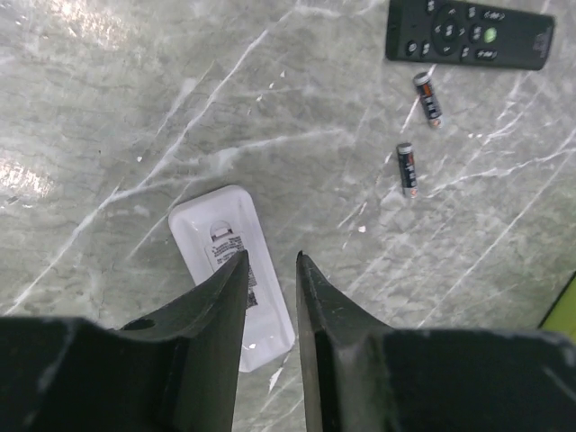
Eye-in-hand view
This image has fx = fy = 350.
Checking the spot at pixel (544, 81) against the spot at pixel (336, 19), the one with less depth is the spot at pixel (336, 19).
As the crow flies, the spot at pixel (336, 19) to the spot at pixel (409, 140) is 10.2 cm.
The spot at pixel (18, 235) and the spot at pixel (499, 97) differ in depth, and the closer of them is the spot at pixel (18, 235).
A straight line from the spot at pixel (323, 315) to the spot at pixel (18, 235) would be 17.3 cm long.
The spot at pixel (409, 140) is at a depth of 26.2 cm.
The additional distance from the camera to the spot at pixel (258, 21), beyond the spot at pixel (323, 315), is 10.7 cm.
